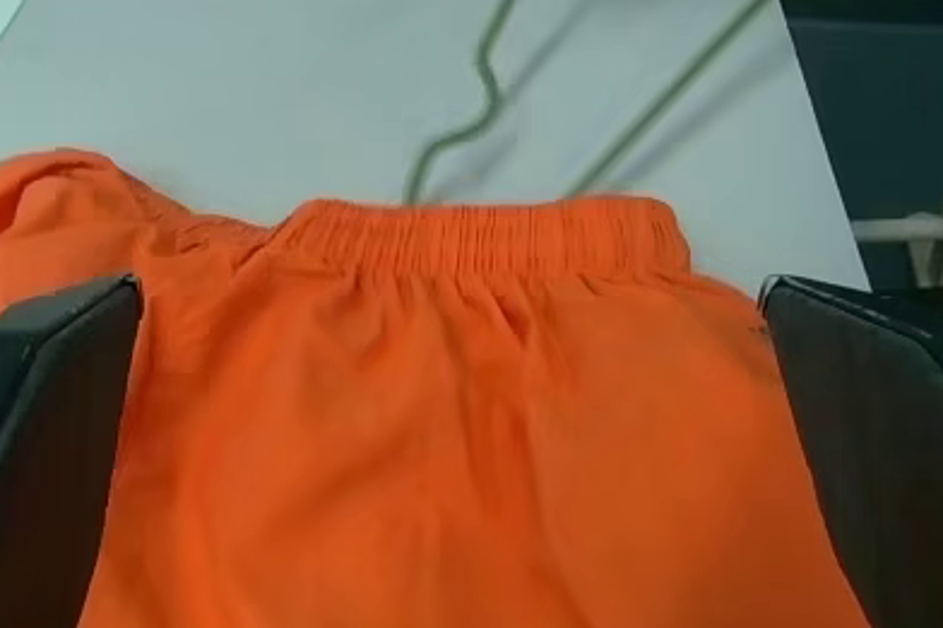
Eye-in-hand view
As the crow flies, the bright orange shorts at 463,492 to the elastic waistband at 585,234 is 8.9cm.
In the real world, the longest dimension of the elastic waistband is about 12.9cm.
